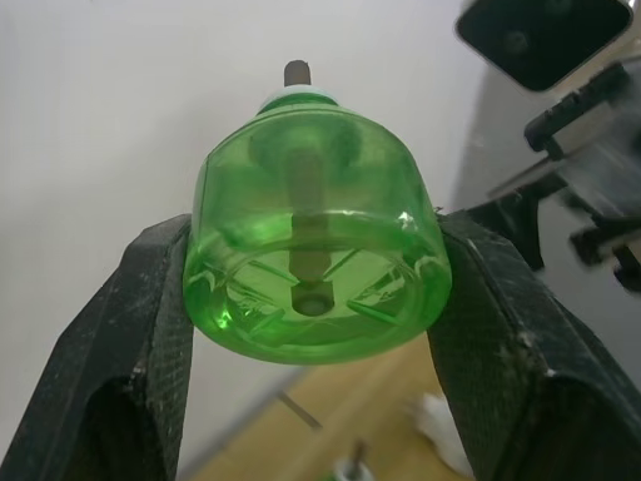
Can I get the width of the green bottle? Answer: approximately 4.8 centimetres
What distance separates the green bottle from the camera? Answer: approximately 7.9 centimetres
